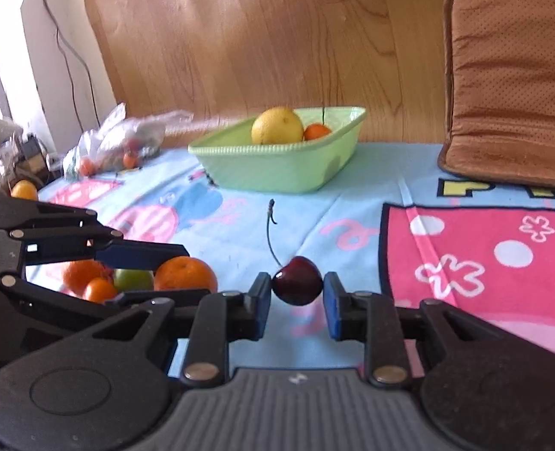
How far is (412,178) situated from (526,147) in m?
0.160

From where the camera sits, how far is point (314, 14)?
0.373 metres

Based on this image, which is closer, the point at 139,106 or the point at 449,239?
the point at 449,239

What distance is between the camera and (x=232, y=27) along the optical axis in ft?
1.448

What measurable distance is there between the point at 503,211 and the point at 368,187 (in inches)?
5.05

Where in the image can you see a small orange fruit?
(317, 131)

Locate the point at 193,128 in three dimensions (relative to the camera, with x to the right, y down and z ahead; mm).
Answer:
(-166, -188, 592)

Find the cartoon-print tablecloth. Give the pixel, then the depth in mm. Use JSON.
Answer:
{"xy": [260, 221], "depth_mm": 280}

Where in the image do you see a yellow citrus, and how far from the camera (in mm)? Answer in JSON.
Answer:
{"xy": [276, 125], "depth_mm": 371}

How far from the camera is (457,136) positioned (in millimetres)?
357

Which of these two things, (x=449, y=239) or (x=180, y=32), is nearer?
(x=449, y=239)

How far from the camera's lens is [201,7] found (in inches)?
17.56

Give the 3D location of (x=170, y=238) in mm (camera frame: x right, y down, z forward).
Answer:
(-99, 13, 287)

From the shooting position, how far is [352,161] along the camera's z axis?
1.173 ft

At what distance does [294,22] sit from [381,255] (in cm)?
36.7

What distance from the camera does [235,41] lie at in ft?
1.501

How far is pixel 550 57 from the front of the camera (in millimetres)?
235

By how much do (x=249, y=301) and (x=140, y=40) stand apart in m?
0.677

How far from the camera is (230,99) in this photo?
542 millimetres

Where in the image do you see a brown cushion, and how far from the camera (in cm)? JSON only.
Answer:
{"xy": [548, 79], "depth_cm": 25.4}

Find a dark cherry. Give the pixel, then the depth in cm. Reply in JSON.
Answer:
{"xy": [297, 281], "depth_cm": 14.0}

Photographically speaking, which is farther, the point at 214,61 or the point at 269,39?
the point at 214,61

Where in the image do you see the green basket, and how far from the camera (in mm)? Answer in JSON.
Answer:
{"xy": [278, 169], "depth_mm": 294}
